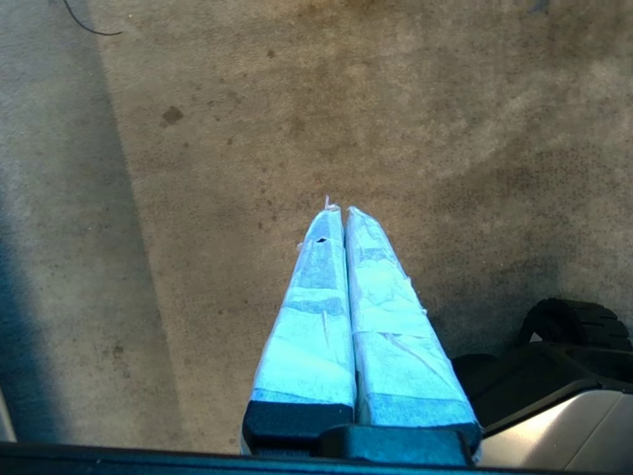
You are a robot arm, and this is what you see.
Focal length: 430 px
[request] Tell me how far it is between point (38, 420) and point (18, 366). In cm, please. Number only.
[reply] 9.0
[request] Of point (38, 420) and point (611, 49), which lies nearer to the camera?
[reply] point (611, 49)
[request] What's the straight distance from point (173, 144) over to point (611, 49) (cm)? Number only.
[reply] 53.1
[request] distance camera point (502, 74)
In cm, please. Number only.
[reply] 51.4
